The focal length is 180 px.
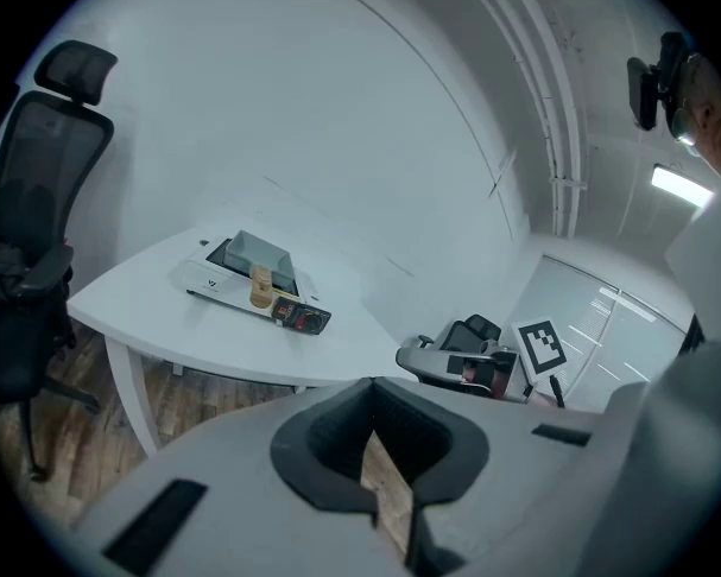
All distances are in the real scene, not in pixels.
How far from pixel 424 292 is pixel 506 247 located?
1.216m

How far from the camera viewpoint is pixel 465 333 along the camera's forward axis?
1.514 m

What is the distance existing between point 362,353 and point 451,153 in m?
1.263

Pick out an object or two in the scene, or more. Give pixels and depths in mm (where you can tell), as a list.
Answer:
- stove [207,277]: 288 mm
- pan [257,259]

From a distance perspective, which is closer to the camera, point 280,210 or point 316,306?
point 316,306

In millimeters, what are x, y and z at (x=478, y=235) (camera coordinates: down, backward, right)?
(-443, -1286, 967)

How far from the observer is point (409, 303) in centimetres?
125.0

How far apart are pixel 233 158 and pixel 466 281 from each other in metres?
1.760

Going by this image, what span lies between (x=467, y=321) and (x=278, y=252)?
1.688m

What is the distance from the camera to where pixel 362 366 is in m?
0.439

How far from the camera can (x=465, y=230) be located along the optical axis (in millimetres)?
1202

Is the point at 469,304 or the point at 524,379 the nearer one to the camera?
the point at 524,379

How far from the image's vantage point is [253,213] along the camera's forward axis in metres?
0.661

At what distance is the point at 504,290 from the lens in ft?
6.183

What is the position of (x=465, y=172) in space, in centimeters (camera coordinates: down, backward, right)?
(-80.4, -100.1, 71.1)

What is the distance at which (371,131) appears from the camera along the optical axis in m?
0.701

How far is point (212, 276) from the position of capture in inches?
11.46

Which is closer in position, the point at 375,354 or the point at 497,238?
the point at 375,354
